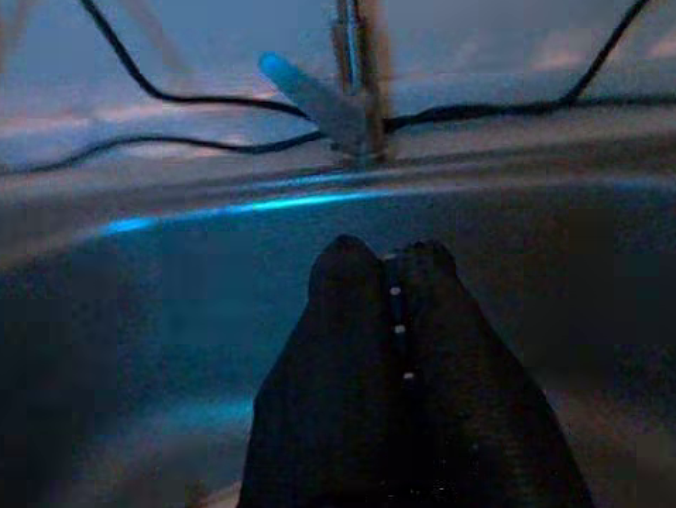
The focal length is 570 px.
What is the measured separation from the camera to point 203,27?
0.35 m

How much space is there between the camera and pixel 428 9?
0.35 meters

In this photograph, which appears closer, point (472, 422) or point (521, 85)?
point (472, 422)

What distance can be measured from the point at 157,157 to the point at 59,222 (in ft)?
0.27

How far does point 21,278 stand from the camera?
0.31 metres

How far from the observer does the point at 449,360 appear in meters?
0.07

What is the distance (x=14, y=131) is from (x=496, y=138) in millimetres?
329

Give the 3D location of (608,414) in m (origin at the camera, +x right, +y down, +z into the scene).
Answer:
(0.159, 0.094, 0.337)

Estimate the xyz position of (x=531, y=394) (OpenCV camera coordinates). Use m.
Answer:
(0.022, 0.016, 0.066)

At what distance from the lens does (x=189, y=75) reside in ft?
1.21

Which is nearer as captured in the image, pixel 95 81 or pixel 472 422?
pixel 472 422

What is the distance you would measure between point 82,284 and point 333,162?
164mm

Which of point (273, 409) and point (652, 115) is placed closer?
point (273, 409)

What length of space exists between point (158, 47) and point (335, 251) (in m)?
0.32

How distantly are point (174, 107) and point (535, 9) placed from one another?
0.24m

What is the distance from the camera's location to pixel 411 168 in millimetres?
327

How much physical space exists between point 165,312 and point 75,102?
160 millimetres

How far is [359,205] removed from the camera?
312mm

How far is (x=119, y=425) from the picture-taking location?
0.36m

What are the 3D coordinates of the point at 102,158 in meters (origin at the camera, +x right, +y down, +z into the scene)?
(-0.166, -0.067, 0.397)

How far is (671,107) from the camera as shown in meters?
0.37
